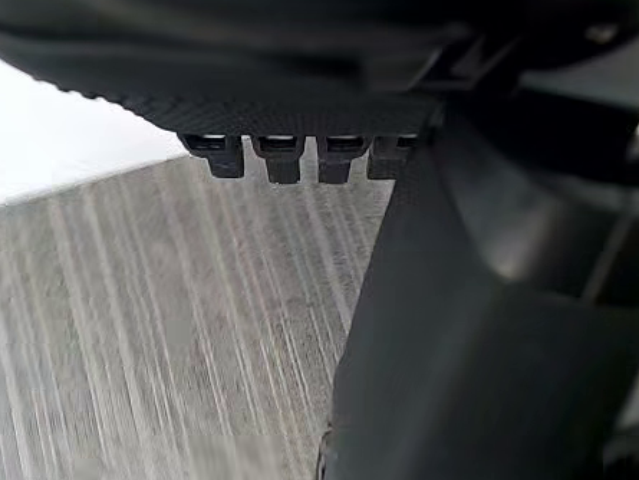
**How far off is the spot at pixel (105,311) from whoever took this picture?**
0.598 meters

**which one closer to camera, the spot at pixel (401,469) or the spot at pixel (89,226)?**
the spot at pixel (401,469)

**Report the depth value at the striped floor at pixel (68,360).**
0.584 meters

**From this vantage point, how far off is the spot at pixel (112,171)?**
0.632 meters

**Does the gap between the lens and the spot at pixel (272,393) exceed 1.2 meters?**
no

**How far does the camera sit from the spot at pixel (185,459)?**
0.571 meters

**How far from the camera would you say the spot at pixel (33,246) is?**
0.609 meters

